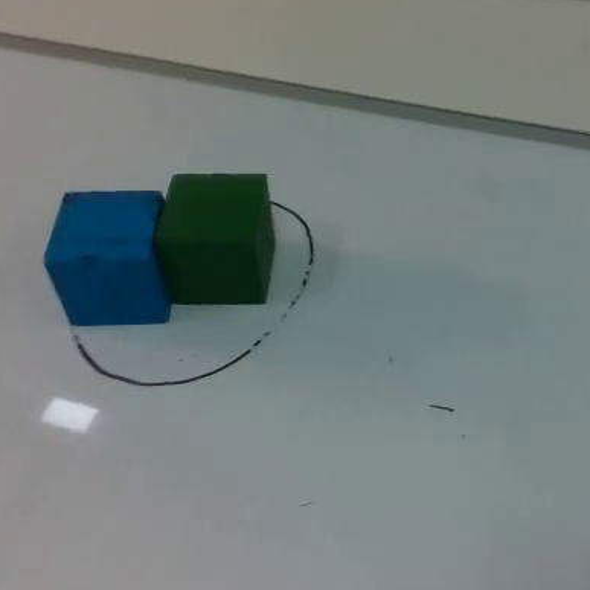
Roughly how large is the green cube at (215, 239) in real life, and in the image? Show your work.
Actual size ≈ 6.6 cm
Edges: (215, 174), (215, 302)
Apparent size = 302 - 174 = 128 px
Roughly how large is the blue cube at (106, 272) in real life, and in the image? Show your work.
Actual size ≈ 6.6 cm
Edges: (104, 193), (108, 324)
Apparent size = √((108 - 104)² + (324 - 193)²) = 131 px
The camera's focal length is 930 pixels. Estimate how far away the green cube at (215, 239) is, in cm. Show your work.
Depth = focal length × actual size / apparent size = 930 × 6.6 / 128 = 48.0 cm
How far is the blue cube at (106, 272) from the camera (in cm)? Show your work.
Depth = focal length × actual size / apparent size = 930 × 6.6 / 131 = 46.9 cm
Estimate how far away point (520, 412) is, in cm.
44.3
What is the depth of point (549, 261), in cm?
50.9
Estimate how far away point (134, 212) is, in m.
0.457
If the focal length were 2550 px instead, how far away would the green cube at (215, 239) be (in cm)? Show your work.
Depth = focal length × actual size / apparent size = 2550 × 6.6 / 128 = 131.5 cm
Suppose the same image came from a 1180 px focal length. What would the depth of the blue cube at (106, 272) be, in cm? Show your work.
Depth = focal length × actual size / apparent size = 1180 × 6.6 / 131 = 59.5 cm
